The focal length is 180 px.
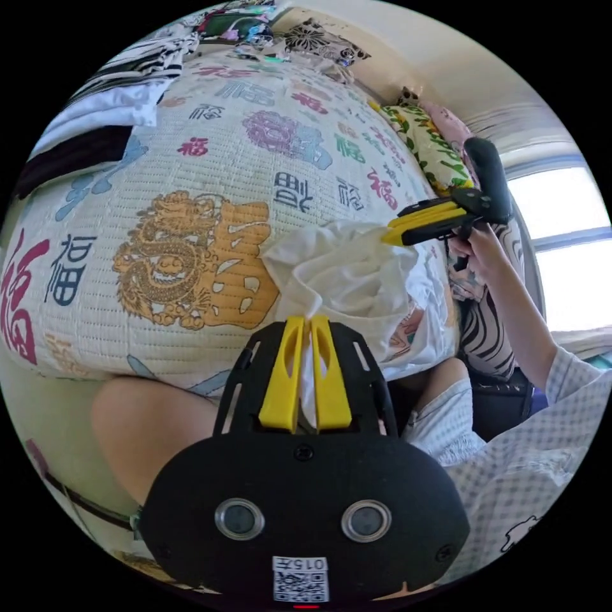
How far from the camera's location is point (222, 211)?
0.17m

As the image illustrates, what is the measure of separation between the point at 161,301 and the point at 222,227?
0.10 m

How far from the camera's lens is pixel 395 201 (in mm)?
361

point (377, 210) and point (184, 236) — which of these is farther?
point (377, 210)

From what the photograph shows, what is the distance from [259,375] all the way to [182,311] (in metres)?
0.11

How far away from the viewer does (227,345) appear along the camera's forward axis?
157 millimetres

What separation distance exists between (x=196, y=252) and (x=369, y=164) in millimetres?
434

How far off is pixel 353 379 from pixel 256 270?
151 millimetres

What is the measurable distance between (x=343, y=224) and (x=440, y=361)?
49.0 centimetres

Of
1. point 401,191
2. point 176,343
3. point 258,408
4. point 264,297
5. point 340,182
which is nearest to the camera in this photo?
point 258,408

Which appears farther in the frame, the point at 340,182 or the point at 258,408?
the point at 340,182

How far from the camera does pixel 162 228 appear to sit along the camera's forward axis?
13.2 centimetres

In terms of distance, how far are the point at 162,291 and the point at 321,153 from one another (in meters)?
0.34

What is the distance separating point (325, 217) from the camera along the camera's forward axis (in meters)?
0.24

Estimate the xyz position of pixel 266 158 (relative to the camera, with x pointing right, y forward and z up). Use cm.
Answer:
(-6.4, 19.6, 22.3)

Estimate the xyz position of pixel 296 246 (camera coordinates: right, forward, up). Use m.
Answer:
(-0.017, 0.195, 0.075)

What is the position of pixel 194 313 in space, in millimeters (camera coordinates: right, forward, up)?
(-106, 143, -2)

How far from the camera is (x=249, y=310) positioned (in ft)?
0.57

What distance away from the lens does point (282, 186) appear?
0.21 meters

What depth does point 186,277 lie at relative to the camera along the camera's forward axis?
14.3cm

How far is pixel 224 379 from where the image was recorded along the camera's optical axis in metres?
0.16

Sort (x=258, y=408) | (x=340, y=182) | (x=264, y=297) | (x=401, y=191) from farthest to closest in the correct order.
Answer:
1. (x=401, y=191)
2. (x=340, y=182)
3. (x=264, y=297)
4. (x=258, y=408)

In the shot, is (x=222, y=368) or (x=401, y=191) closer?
(x=222, y=368)
